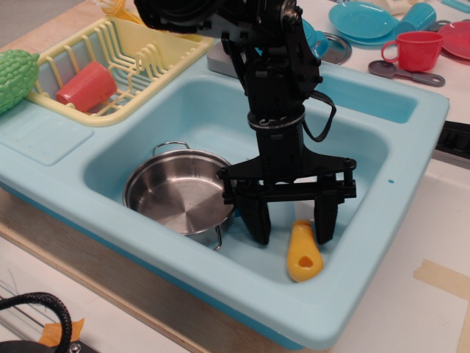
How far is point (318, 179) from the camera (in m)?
0.340
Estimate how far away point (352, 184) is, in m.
0.327
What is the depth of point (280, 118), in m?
0.293
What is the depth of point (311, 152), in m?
0.340
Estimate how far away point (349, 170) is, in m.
0.320
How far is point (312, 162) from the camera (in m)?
0.327
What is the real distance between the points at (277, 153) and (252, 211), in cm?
5.4
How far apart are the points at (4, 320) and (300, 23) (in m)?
0.253
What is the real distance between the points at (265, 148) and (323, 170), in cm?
4.5
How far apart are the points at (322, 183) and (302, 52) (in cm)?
9.8
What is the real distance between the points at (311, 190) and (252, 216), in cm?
4.9
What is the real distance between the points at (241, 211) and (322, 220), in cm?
6.1
